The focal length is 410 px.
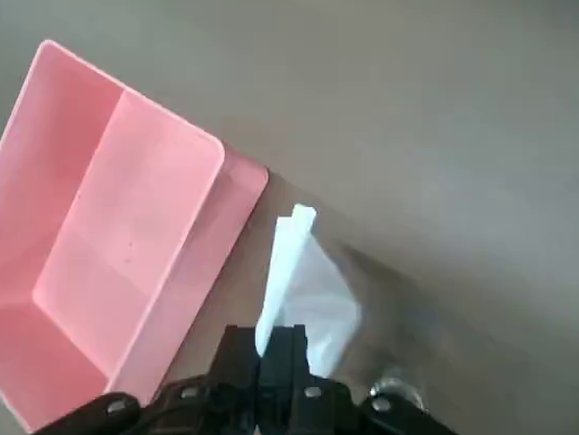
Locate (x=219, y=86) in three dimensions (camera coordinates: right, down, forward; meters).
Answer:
(-0.072, -0.136, 0.419)

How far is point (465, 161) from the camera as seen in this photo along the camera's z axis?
0.326m

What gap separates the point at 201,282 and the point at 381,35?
0.273 meters

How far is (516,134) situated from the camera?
31.2cm

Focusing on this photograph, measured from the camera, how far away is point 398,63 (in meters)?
0.350

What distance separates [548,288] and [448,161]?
122mm

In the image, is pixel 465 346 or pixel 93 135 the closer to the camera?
pixel 465 346

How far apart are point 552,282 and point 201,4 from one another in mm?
424

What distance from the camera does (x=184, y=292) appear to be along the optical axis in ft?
1.122

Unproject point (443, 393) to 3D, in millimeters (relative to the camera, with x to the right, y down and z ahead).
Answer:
(126, 144, 326)

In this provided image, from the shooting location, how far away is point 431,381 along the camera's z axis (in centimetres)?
33.0

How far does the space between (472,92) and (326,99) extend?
0.408ft

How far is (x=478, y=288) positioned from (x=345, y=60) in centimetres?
22.8

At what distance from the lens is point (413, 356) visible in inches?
13.24

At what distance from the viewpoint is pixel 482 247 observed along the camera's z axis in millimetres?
319

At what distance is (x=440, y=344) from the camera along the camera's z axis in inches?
12.94

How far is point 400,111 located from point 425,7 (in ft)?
0.294

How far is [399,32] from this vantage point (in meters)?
0.350

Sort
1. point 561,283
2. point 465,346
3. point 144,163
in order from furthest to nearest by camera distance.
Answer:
point 144,163, point 465,346, point 561,283

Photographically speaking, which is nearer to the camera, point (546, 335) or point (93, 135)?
point (546, 335)

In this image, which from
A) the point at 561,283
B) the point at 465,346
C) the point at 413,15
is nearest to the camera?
the point at 561,283

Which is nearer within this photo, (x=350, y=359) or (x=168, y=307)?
(x=168, y=307)

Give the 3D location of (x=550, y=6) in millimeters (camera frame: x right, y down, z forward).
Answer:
(199, -161, 307)
